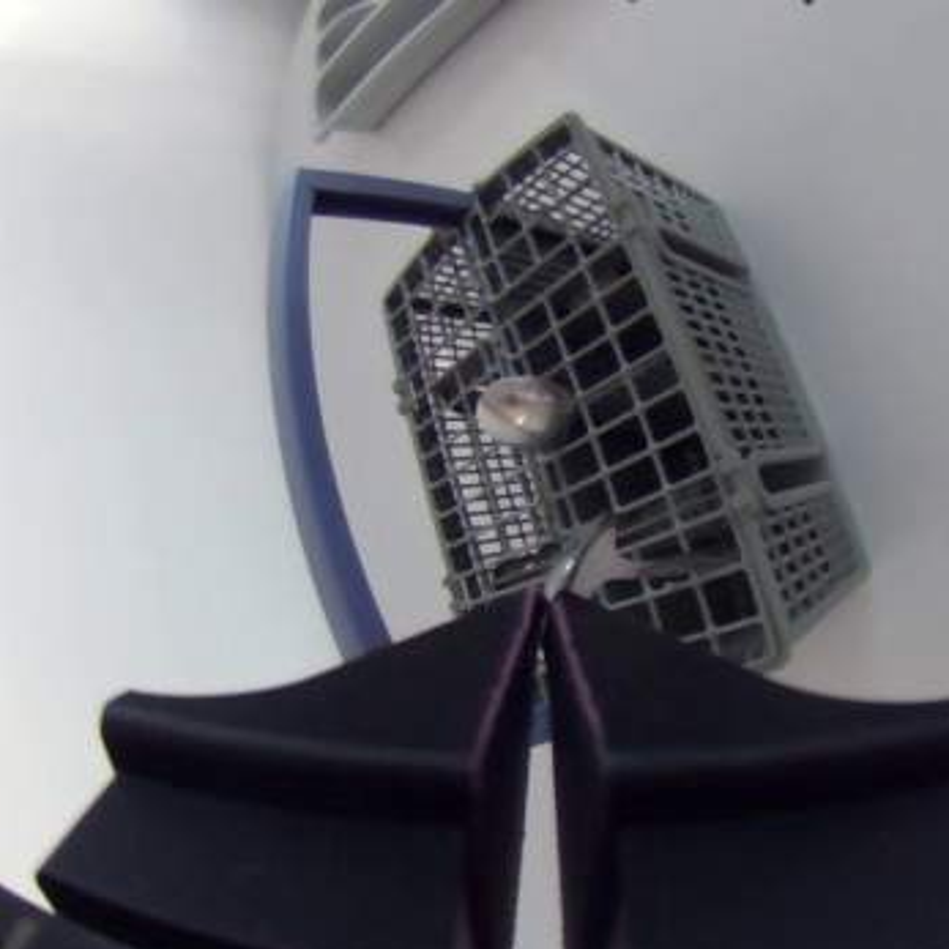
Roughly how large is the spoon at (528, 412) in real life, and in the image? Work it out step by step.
Real span: about 3.4 cm
Edge pixels: (477, 412), (572, 412)
Apparent span = 572 - 477 = 95 px
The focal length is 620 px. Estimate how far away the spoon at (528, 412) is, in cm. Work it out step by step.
Depth = focal length * real span / apparent span = 620 * 3.4 / 95 = 22.2 cm
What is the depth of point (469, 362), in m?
0.263
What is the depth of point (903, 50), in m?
0.223
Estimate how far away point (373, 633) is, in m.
0.156
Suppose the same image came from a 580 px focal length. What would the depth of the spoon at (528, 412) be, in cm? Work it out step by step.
Depth = focal length * real span / apparent span = 580 * 3.4 / 95 = 20.8 cm
